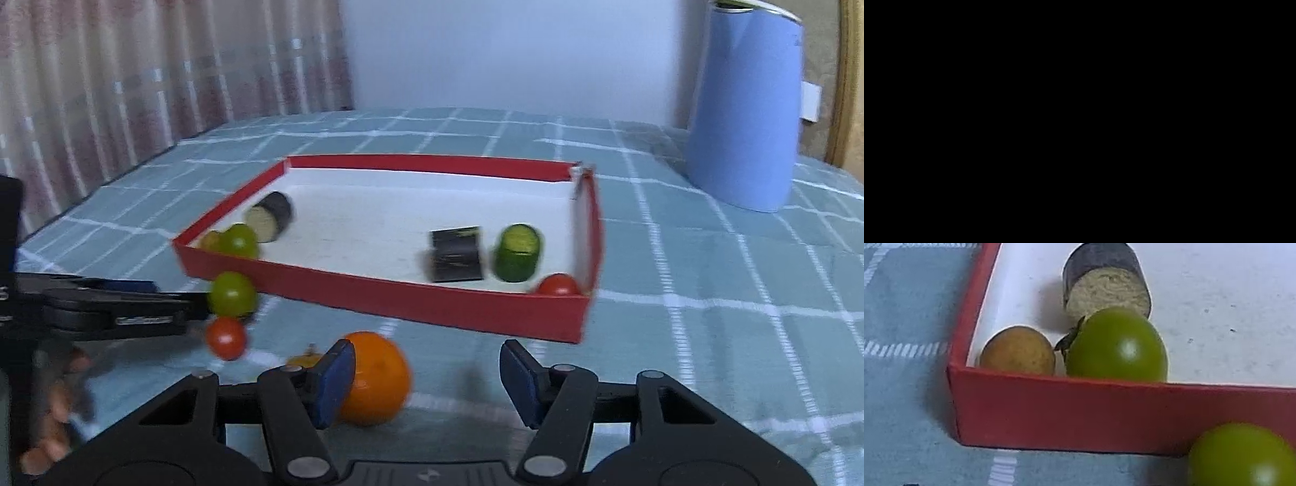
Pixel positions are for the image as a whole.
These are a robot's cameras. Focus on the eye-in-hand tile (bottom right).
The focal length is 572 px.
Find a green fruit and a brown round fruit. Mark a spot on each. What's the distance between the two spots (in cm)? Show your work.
Green fruit: at (1118, 346), depth ≈ 18.2 cm
Brown round fruit: at (1017, 350), depth ≈ 19.1 cm
Gap across the image ≈ 3.3 cm
Depth gap = 19.1 - 18.2 = 0.9 cm
Total distance = sqrt(gap across the image^2 + depth gap^2) = sqrt(3.3^2 + 0.9^2) = 3.4 cm
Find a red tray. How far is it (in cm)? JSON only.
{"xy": [1283, 417], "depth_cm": 16.7}
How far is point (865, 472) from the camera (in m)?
0.178
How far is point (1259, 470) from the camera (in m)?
0.141
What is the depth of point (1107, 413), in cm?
17.1
